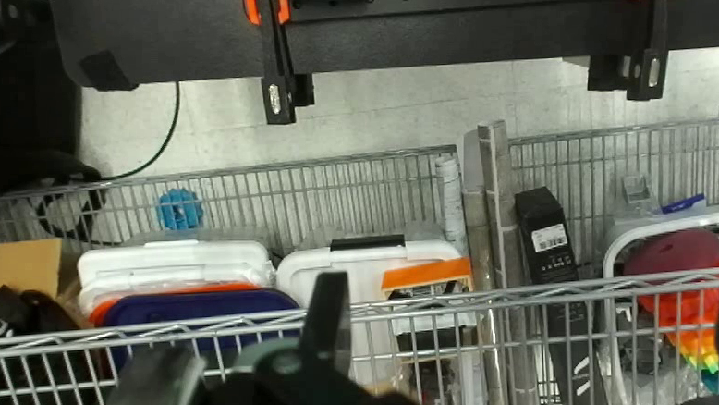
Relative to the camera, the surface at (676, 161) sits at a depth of 118.0 centimeters.
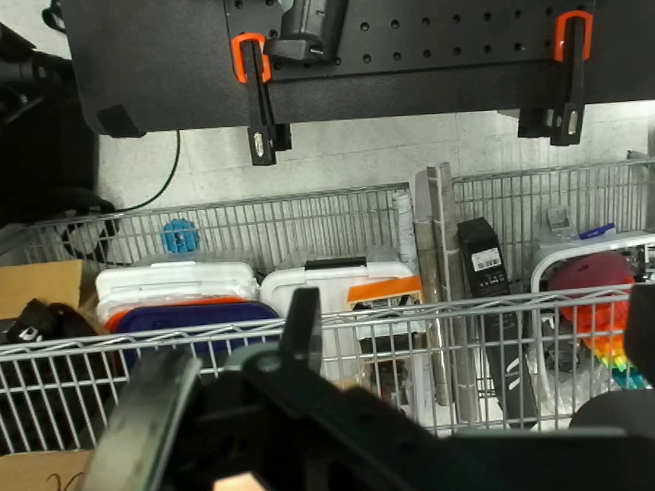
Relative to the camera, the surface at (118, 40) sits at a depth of 50.2 centimeters.
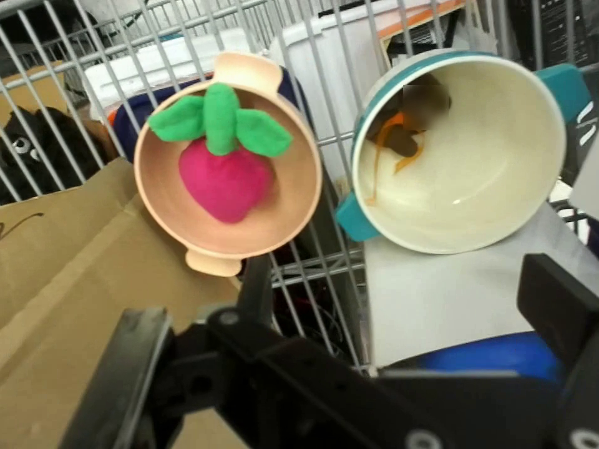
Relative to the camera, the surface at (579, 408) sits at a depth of 7.3 centimeters.
